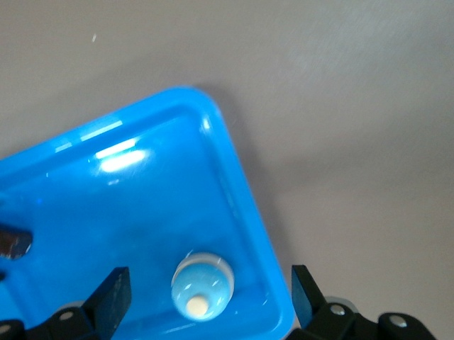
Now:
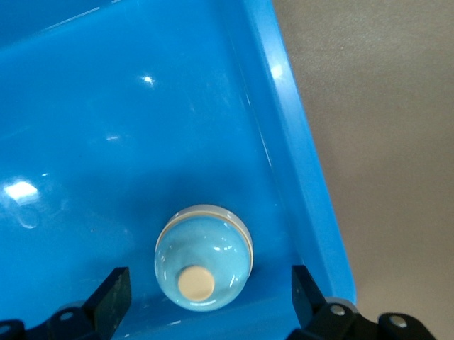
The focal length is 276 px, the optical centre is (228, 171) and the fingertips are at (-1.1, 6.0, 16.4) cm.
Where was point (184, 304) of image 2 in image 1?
[190, 317]
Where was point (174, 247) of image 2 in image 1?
[185, 283]
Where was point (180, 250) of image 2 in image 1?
[188, 285]
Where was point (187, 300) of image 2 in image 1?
[192, 315]
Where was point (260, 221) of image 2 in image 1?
[237, 262]
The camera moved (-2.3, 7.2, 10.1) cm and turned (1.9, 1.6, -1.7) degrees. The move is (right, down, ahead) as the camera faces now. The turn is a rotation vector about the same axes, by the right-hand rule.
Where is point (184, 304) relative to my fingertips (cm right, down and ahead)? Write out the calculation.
Match in image 1: (190, 317)
Lens distortion: small, but the parallax is too slight for a reliable depth
Depth ≈ 15.6 cm
Right of the camera = (x − centre x) × depth / focal length = (184 − 228) × 15.6 / 276 = -2.5 cm
Down from the camera = (y − centre y) × depth / focal length = (304 − 171) × 15.6 / 276 = 7.5 cm
Offset = (right, down, depth) − fingertips = (-2.5, 7.5, 15.6) − (-1.1, 6.0, 16.4) = (-1.4, 1.5, -0.8) cm
Is that point where the fingertips would close? maybe
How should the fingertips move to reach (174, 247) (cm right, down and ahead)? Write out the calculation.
Match in image 1: (185, 283)
Lens distortion: small
Corrected for the turn = (185, 283) rotated by (-1.9, -1.6, 1.7) degrees = (173, 293)
Parallax in y = 293 − 247 = 46 px
Pixels from centre = 293 − 171 = 122 px
Depth = (focal length × move down − pixels from centre × move ahead) / parallax = (276 × 7.2 − 122 × 10.1) / 46 = (1987.2 − 1232.2) / 46 = 755 / 46 = 16.4 cm
Right of the camera = (x − centre x) × depth / focal length = (174 − 228) × 16.4 / 276 = -3.2 cm
Down from the camera = (y − centre y) × depth / focal length = (247 − 171) × 16.4 / 276 = 4.5 cm
Offset = (right, down, depth) − fingertips = (-3.2, 4.5, 16.4) − (-1.1, 6.0, 16.4) = (-2.1, -1.5, 0.0) cm
Is that point where the fingertips would close? maybe
